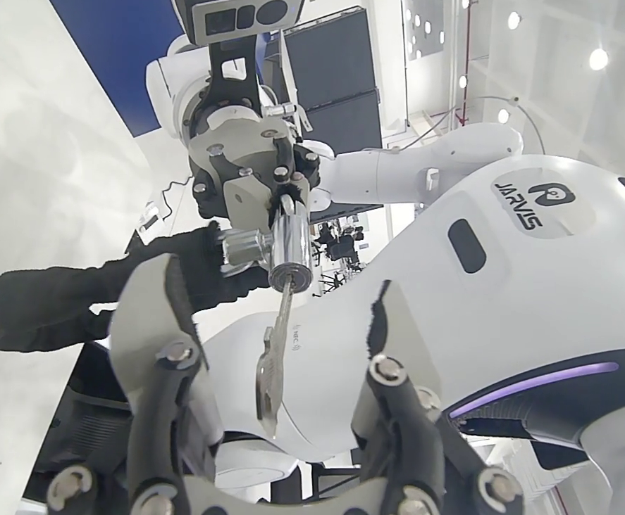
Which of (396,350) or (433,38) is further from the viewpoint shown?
(433,38)

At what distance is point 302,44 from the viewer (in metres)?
3.371

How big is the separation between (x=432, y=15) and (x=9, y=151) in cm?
686.8

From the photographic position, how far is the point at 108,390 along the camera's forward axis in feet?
2.370

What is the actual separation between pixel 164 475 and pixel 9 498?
1.024 feet

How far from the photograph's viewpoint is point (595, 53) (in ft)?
12.761

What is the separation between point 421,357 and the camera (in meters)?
0.101

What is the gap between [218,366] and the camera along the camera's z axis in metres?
0.469

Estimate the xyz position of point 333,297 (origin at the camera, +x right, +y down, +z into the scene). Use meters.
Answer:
(0.028, 0.054, 0.456)

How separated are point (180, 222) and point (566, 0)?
505.6 cm

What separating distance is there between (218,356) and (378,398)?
444 millimetres

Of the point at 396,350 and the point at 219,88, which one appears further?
the point at 219,88

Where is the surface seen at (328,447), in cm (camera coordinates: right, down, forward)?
(2.1, 23.9, 40.6)

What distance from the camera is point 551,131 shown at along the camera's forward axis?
485.8 centimetres

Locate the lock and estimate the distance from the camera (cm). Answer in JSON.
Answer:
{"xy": [287, 250], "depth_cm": 14.4}

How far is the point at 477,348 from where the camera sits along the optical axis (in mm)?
291

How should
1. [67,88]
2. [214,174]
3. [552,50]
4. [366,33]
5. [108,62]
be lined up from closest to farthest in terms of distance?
[214,174], [67,88], [108,62], [366,33], [552,50]

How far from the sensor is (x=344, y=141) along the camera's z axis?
3.894 m

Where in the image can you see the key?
[268, 376]
